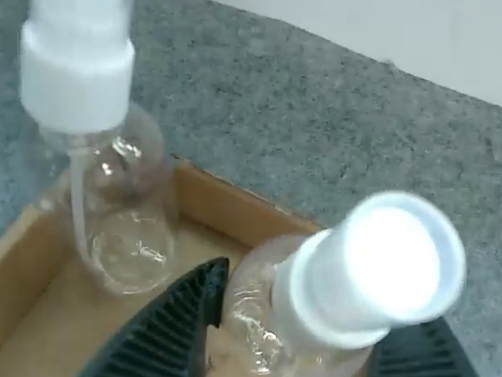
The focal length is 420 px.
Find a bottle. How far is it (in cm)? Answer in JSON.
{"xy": [78, 53], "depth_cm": 8.5}
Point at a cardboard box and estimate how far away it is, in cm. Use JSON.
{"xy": [43, 316], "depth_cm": 17.4}
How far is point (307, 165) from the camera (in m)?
0.232
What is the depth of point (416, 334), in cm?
9.1
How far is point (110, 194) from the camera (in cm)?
11.9
